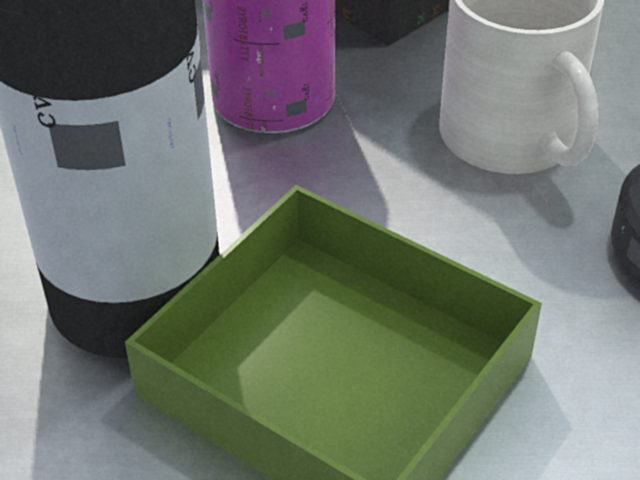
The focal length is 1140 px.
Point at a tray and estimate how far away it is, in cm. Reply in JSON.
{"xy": [334, 348], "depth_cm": 54.5}
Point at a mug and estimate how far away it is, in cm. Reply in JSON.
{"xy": [520, 83], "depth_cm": 59.4}
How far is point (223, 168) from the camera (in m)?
0.643
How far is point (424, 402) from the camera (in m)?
0.522
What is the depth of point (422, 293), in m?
0.562
